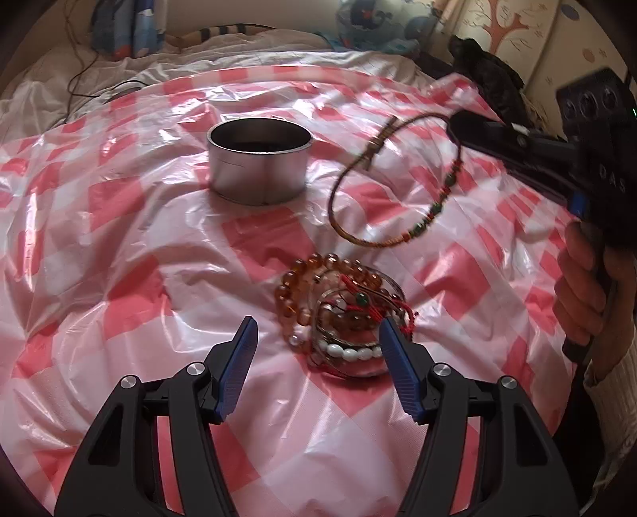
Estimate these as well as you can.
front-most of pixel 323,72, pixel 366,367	pixel 366,367
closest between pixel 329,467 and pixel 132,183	pixel 329,467
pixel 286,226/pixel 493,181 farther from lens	pixel 493,181
